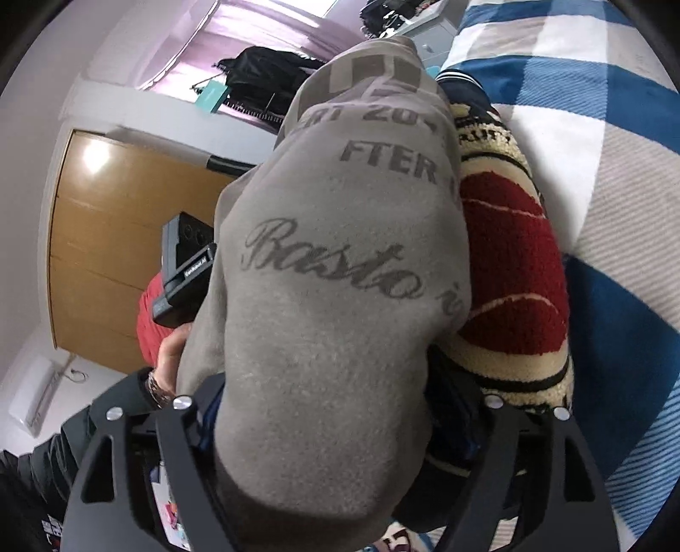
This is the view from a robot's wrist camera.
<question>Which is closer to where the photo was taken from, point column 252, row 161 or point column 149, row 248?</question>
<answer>point column 149, row 248</answer>
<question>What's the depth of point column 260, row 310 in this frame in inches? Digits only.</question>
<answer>3.0</answer>
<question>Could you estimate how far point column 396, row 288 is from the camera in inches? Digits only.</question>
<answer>2.8</answer>
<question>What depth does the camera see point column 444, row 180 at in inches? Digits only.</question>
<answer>3.2</answer>
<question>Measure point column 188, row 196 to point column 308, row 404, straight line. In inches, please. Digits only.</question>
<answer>64.1</answer>
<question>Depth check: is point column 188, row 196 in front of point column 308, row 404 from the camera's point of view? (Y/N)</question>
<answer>N</answer>
